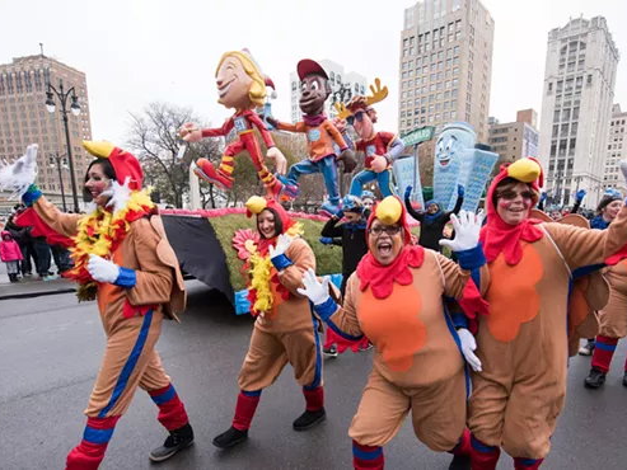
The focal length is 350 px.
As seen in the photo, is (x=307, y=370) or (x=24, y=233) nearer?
(x=307, y=370)

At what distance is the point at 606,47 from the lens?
6497cm

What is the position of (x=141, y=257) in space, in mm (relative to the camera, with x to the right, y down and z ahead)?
(-980, 128, 2058)

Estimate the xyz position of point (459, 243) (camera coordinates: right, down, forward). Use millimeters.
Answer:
(623, 35, 1483)

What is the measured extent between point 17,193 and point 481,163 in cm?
709

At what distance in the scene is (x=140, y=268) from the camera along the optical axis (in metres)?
2.11

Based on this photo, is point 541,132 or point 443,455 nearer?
point 443,455

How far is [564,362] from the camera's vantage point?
64.0 inches

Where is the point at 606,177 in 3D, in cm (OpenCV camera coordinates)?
(6043, -1193, 7112)

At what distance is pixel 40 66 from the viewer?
3046cm

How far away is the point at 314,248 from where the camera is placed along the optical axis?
5.69m

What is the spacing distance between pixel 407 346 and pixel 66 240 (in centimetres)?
223

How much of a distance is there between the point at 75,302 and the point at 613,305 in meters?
7.75

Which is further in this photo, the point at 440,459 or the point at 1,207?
the point at 1,207

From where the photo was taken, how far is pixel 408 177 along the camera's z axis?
8362 mm

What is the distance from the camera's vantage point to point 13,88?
116 feet

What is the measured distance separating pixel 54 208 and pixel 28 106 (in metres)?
49.7

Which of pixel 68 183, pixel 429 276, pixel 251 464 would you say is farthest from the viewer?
pixel 68 183

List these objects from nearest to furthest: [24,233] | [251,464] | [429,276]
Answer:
1. [429,276]
2. [251,464]
3. [24,233]

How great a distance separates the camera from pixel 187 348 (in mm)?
4304

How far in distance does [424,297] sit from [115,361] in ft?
5.53

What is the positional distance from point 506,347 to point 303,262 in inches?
49.1

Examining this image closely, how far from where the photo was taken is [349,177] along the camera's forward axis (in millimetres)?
21099
